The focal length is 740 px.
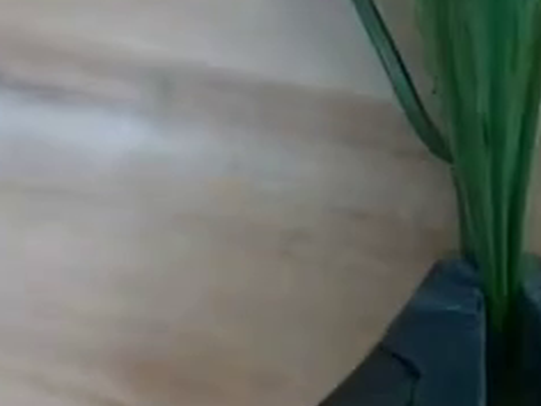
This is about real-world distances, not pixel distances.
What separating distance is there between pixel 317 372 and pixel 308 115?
0.128ft

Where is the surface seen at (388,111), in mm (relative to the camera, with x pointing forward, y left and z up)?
(109, -18, 14)

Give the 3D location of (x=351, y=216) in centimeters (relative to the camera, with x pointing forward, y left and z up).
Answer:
(11.2, -1.2, -0.2)

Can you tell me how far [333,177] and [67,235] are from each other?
0.042 m

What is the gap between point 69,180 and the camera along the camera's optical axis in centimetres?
12.2

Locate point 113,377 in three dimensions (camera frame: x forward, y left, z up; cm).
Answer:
(12.3, 2.3, -2.7)

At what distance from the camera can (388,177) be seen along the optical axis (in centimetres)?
11.0

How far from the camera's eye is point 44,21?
0.393 ft

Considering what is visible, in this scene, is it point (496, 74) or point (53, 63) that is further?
point (53, 63)

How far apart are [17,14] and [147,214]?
0.117ft

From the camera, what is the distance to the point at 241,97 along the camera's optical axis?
0.114 m

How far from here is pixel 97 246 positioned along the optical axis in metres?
0.122

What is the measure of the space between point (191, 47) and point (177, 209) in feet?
0.081

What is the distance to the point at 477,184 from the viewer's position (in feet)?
0.316

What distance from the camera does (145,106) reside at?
0.385 ft

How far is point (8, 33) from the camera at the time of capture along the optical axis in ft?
0.398

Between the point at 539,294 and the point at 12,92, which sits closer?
the point at 539,294

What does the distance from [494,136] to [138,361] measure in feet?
0.213

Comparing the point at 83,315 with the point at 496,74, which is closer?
the point at 496,74

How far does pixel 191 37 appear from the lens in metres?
0.114

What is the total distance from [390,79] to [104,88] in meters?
0.043
